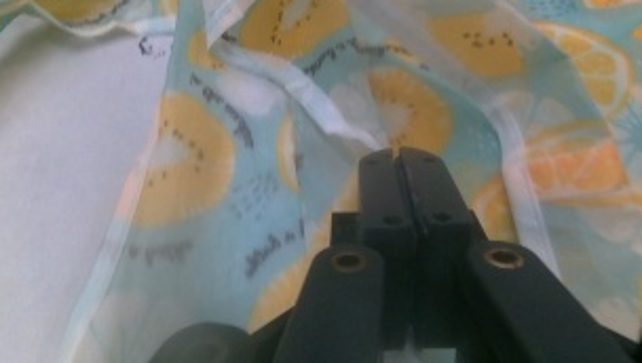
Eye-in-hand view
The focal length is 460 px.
When the surface at (x=191, y=275) and the surface at (x=457, y=226) are compared by distance to the camera, the closer is the surface at (x=457, y=226).
The 3D distance between the surface at (x=277, y=237) and the surface at (x=480, y=47) comes to 82 mm.
Measured point to point, the surface at (x=191, y=275) and the surface at (x=497, y=216) are 75 mm apart.
The range from the camera to the surface at (x=480, y=47) is 133 mm.
In the comparison between the surface at (x=586, y=100) and the surface at (x=497, y=216), the closer to the camera is the surface at (x=497, y=216).
The surface at (x=277, y=237) appears at a camera distance of 116 mm.
The distance between the lens and the surface at (x=197, y=260) is 118 mm.
